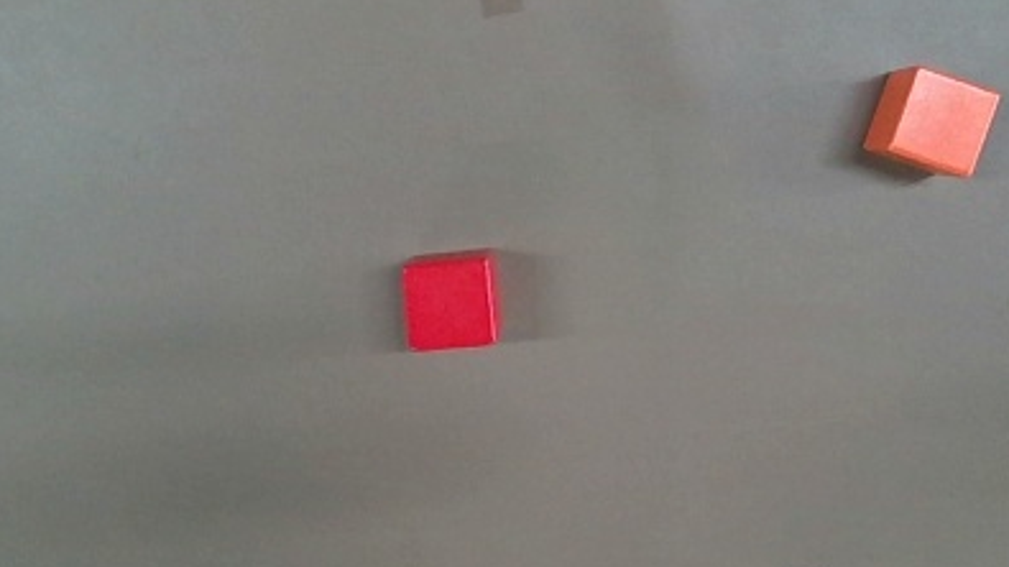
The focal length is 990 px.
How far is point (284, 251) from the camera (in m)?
0.586
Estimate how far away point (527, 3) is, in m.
0.573
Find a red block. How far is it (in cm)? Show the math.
Pixel: (453, 297)
Opposite edges: (447, 252), (456, 349)
Apparent span = √((456 - 447)² + (349 - 252)²) = 97 px
Actual span ≈ 5.3 cm
Distance = focal length · actual span / apparent span = 990 · 5.3 / 97 = 54.1 cm
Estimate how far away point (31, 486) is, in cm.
59.8
